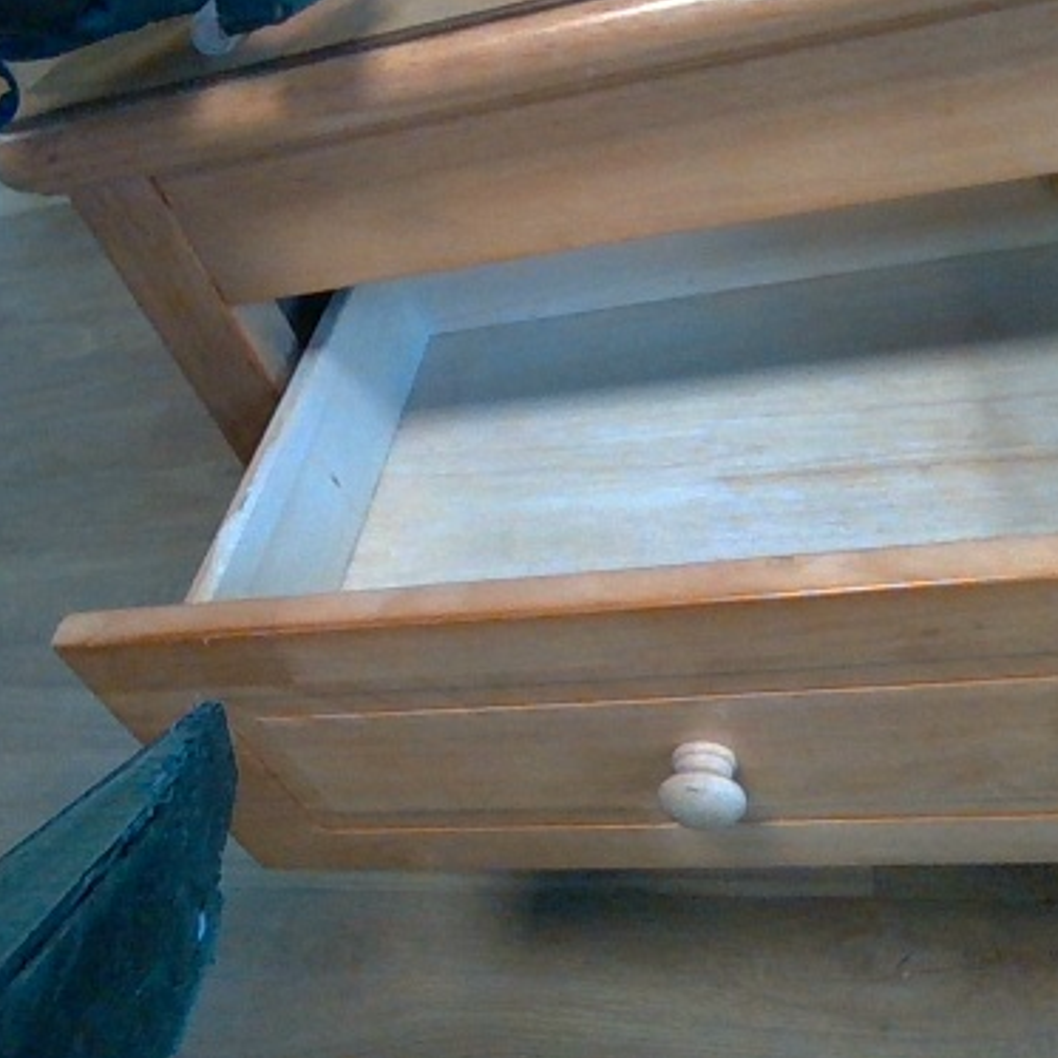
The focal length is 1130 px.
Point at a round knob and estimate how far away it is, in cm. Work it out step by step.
Pixel: (699, 798)
Opposite edges: (702, 741), (702, 826)
Span in pixels = 826 - 741 = 85 px
Physical span ~ 2.4 cm
Distance = focal length * physical span / span in pixels = 1130 * 2.4 / 85 = 31.9 cm
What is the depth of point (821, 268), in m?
0.541
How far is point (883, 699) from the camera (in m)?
0.300
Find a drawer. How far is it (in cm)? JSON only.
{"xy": [880, 500], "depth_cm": 43.1}
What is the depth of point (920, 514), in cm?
42.1
